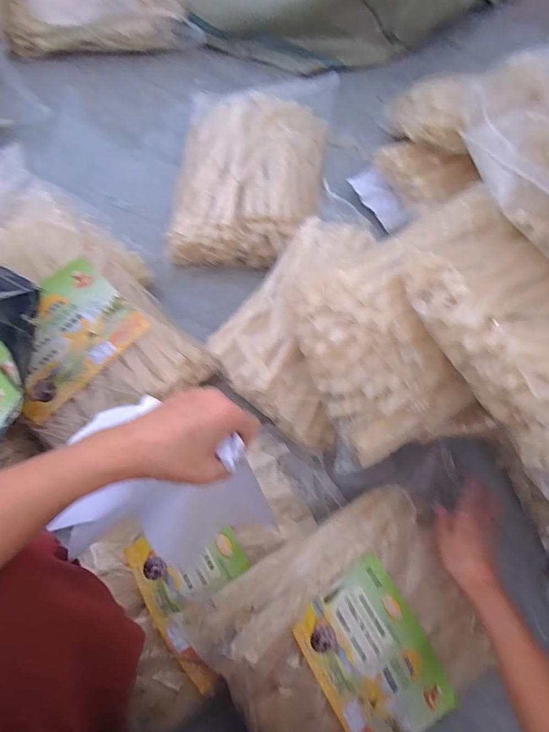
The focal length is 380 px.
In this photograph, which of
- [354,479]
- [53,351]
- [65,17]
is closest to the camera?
[53,351]

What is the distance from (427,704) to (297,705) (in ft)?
0.544

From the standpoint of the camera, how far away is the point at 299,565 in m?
0.476

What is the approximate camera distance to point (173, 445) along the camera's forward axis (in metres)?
0.291

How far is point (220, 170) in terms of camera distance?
2.276 feet

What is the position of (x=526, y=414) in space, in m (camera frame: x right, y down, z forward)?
(0.226, 0.044, 0.339)

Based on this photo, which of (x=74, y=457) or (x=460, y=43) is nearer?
(x=74, y=457)

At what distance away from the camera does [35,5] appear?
2.510 feet

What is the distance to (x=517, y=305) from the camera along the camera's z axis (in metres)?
0.407

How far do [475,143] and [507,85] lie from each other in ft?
0.371

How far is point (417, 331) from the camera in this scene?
1.493 ft

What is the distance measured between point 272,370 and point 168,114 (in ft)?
2.210

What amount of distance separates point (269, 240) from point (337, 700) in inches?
25.80

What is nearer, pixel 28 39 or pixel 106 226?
pixel 106 226

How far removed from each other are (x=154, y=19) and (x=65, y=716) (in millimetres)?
1096

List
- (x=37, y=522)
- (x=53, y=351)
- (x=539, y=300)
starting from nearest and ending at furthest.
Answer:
(x=37, y=522), (x=539, y=300), (x=53, y=351)

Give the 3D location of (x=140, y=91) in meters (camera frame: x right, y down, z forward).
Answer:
(-0.301, -0.615, 0.846)

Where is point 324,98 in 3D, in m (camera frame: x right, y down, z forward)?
(0.103, -0.548, 0.773)

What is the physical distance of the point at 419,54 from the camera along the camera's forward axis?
0.867m

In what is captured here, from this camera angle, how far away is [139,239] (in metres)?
0.680

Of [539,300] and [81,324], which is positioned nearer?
[539,300]

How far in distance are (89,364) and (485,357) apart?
49.4 cm

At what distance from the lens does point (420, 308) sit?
436mm
